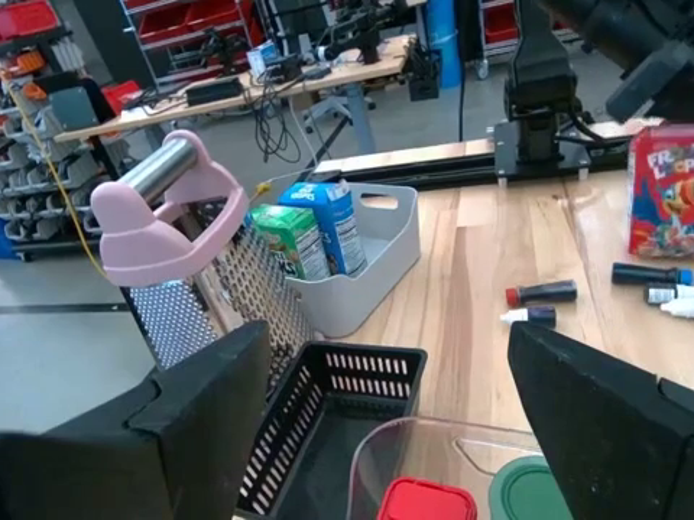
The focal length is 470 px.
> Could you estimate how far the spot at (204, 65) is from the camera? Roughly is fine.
112 inches, roughly.
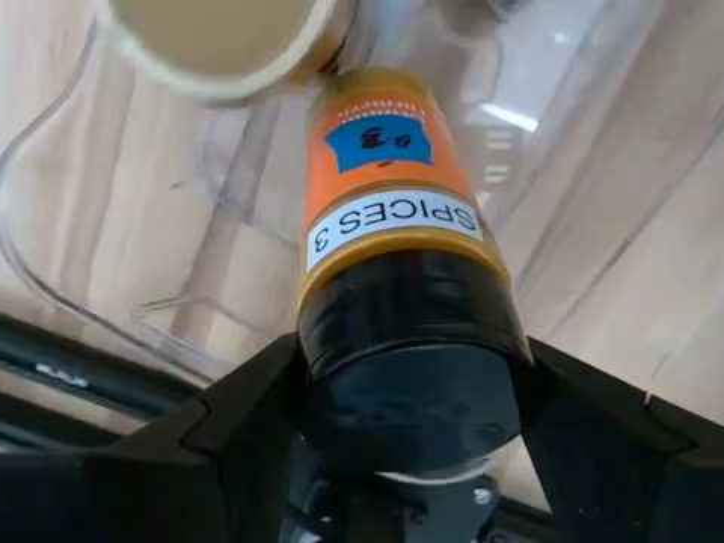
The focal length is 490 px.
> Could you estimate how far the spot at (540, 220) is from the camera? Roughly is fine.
9 inches, roughly.
